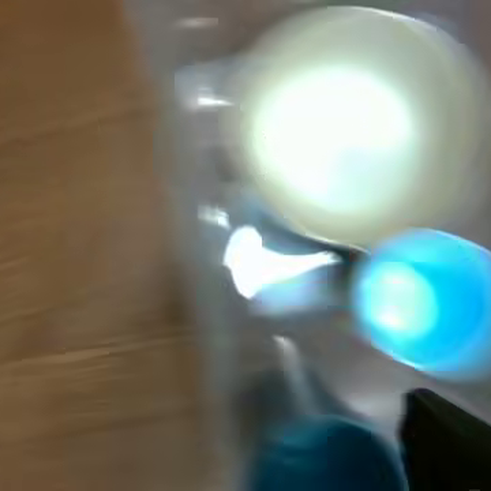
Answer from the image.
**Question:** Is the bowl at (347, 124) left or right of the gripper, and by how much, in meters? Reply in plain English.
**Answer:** The lateral move that lines the hand up with the bowl at (347, 124) is 0.123 meters to the right.

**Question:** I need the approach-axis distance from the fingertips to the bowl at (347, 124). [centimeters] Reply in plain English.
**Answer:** The fingertips would draw even with the bowl at (347, 124) after a forward move of 30.5 centimeters.

